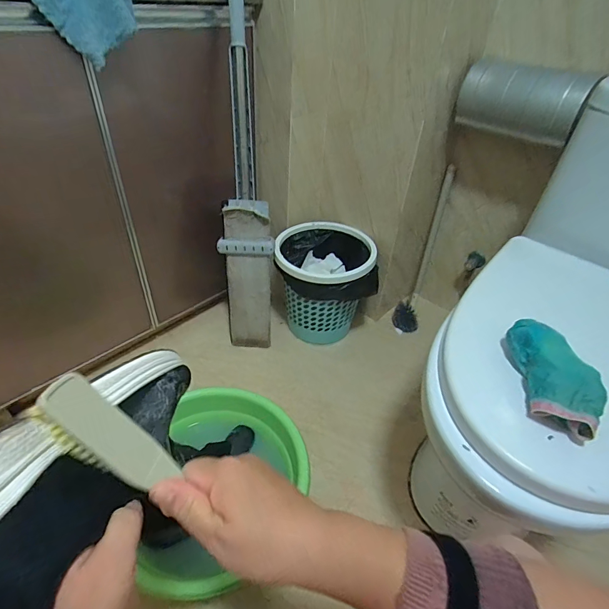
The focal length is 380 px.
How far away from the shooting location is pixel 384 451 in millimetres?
857

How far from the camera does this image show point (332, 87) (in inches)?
36.02

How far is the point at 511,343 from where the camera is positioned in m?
0.52

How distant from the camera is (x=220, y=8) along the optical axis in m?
0.78

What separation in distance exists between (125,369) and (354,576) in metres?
0.24

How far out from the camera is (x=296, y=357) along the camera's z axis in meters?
1.02

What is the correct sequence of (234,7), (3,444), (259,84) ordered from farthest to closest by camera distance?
(259,84) → (234,7) → (3,444)

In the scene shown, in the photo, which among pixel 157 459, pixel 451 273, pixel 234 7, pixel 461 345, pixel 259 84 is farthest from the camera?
pixel 451 273

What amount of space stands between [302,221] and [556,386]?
766mm

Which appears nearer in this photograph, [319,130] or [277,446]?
[277,446]

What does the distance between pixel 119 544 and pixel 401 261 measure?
38.01 inches

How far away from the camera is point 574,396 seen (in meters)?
0.44

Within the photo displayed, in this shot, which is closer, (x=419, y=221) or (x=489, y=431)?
(x=419, y=221)

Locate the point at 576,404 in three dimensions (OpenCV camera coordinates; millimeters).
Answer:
(314, 115, 440)

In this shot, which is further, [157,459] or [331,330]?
[331,330]

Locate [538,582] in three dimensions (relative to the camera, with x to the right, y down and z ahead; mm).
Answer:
(170, 202, 277)

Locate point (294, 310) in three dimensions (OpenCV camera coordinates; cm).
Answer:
(-2.6, 1.6, 103.4)

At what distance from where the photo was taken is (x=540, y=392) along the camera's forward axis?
453 millimetres

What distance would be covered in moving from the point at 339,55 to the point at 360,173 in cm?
26.3

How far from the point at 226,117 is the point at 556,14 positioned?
0.71 metres

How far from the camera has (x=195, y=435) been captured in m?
0.76

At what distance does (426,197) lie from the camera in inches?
39.36

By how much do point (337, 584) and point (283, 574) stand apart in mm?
35
